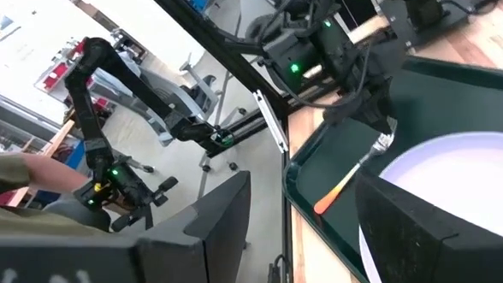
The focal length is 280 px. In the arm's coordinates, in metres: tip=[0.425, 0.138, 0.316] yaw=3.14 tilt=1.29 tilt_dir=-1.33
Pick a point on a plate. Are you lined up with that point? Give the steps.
Plate: pixel (476, 172)
Spot straight below the gripper: below the image
Error right in the image: about 0.074 m
Error up in the image: about 0.166 m
Image right, in the arm's axes = (cos(yaw), sin(yaw)) = (cos(3.14), sin(3.14)) = (-1.000, 0.002)
Image up, in the arm's axes = (-sin(yaw), cos(yaw)) = (-0.002, -1.000)
Move = error right * image right + error up * image up = 0.074 * (-1.000, 0.002) + 0.166 * (-0.002, -1.000) = (-0.074, -0.166) m
Goal = tip + move = (0.425, 0.138) + (-0.074, -0.166) = (0.351, -0.028) m
Length of the move = sqrt((-0.074)^2 + (-0.166)^2) = 0.182 m
Lined up (within 0.02 m)? 0.182 >= 0.02, so no
